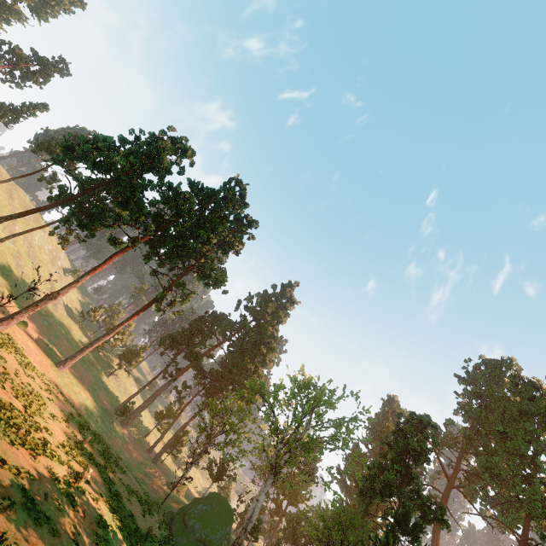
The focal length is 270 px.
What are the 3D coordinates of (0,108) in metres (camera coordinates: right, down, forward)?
(-53.70, -32.35, 53.78)

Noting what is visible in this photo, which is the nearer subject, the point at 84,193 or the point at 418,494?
the point at 418,494

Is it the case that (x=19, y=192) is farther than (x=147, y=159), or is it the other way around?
(x=19, y=192)

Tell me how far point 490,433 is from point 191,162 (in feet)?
222

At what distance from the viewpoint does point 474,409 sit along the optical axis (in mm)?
46344

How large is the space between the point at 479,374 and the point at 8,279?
89.0 meters

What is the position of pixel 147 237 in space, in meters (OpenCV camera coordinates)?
(-16.52, -4.65, 35.84)

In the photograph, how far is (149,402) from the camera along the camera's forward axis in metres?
45.9

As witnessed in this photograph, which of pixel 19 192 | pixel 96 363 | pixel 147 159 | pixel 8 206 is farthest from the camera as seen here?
pixel 19 192

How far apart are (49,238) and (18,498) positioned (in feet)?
248

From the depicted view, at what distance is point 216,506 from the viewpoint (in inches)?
1158

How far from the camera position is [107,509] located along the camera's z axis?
16219mm

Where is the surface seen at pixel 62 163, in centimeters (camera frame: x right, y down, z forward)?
(-2484, -1295, 3225)

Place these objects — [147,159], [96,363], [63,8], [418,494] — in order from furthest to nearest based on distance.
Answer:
[63,8] > [96,363] > [147,159] > [418,494]

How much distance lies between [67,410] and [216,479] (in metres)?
29.4

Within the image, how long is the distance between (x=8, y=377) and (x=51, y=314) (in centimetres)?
3766

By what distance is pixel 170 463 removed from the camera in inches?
2136

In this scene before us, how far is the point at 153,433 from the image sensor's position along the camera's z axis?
2201 inches

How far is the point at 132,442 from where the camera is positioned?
42.5 metres

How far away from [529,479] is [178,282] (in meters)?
57.6

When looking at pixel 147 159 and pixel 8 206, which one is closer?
pixel 147 159

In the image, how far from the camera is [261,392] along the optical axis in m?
39.2

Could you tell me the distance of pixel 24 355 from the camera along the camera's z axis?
88.8 ft
